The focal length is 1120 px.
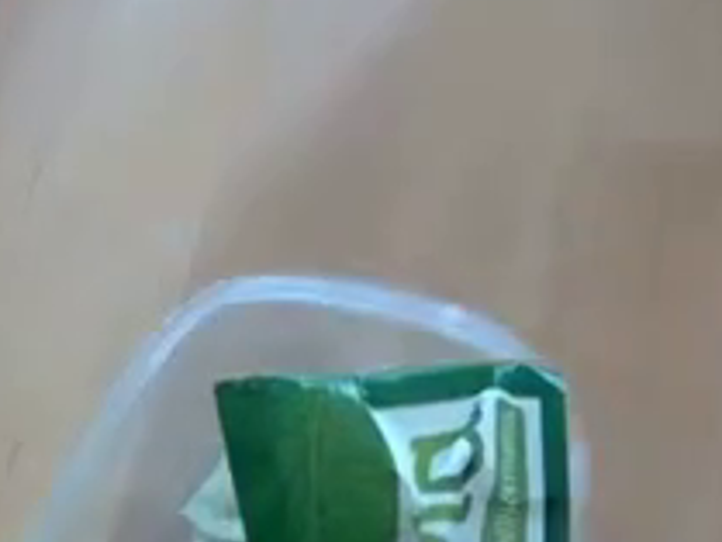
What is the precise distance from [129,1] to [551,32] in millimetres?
131

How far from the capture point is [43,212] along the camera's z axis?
32.2cm

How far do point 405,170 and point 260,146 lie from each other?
43mm

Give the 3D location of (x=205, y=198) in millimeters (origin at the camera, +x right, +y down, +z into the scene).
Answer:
(-43, -19, 315)

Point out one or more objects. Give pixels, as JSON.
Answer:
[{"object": "green packet", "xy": [336, 512]}]

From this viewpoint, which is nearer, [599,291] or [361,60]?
[599,291]

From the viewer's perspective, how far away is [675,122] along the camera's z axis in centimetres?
30.2

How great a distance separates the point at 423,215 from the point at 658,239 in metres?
0.060

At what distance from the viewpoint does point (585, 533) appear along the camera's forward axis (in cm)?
24.8

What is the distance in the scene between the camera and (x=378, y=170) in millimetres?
310

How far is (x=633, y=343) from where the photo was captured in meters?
0.271

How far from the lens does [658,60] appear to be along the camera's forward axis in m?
0.314

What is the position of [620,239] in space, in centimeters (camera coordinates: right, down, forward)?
(6.5, -0.7, 28.6)

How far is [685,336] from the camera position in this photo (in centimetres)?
27.0

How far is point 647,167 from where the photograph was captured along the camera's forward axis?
29.6cm

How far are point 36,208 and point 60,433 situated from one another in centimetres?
7.3
